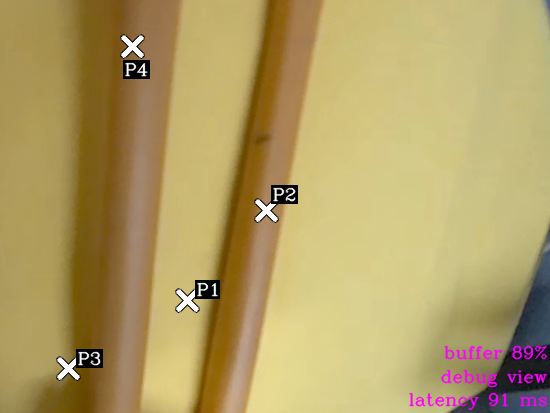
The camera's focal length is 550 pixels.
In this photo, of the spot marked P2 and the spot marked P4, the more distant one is the spot marked P2.
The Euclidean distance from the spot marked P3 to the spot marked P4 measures 42 mm.
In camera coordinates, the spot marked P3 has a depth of 72 mm.
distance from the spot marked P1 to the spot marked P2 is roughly 18 mm
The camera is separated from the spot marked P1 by 86 mm.
